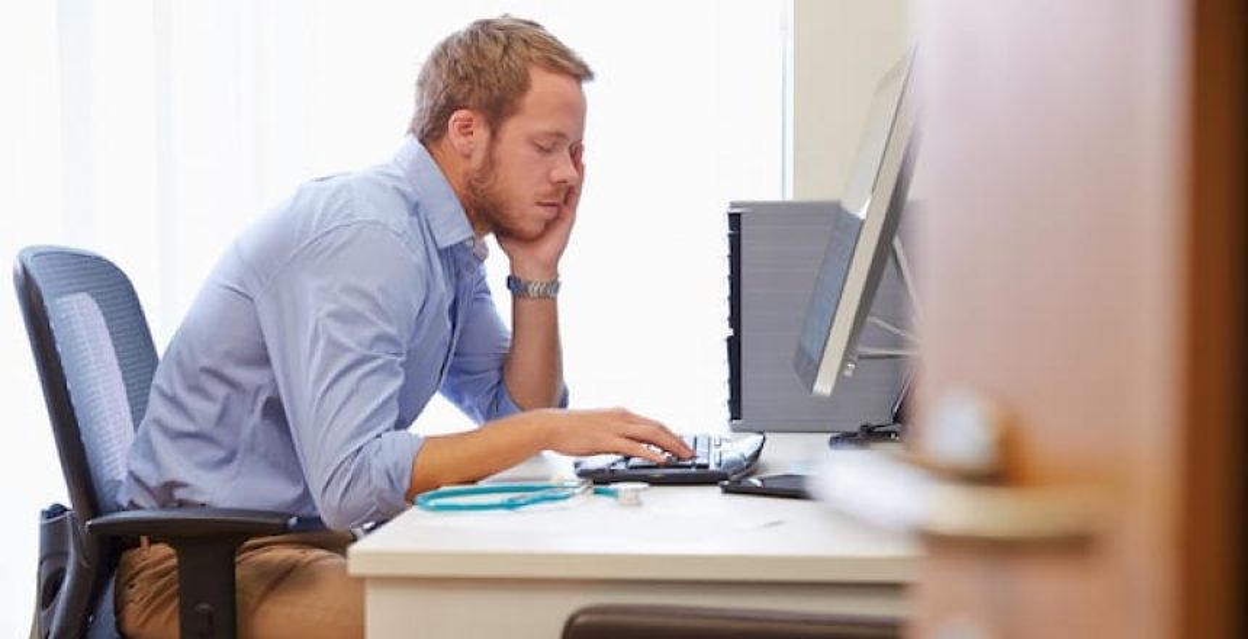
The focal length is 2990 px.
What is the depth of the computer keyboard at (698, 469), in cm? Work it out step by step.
Endpoints: (573, 465), (759, 458)
True size ~ 20.9 cm
Size in pixels = sqrt((759 - 573)**2 + (465 - 458)**2) = 186 px
Distance from the camera = focal length * true size / size in pixels = 2990 * 20.9 / 186 = 336.0 cm
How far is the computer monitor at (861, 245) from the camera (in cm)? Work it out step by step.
Endpoints: (911, 52), (809, 391)
True size ~ 38.1 cm
Size in pixels = sqrt((911 - 809)**2 + (391 - 52)**2) = 354 px
Distance from the camera = focal length * true size / size in pixels = 2990 * 38.1 / 354 = 321.8 cm
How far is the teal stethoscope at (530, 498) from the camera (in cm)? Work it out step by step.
Endpoints: (416, 500), (641, 491)
True size ~ 23.8 cm
Size in pixels = sqrt((641 - 416)**2 + (500 - 491)**2) = 225 px
Distance from the camera = focal length * true size / size in pixels = 2990 * 23.8 / 225 = 316.3 cm
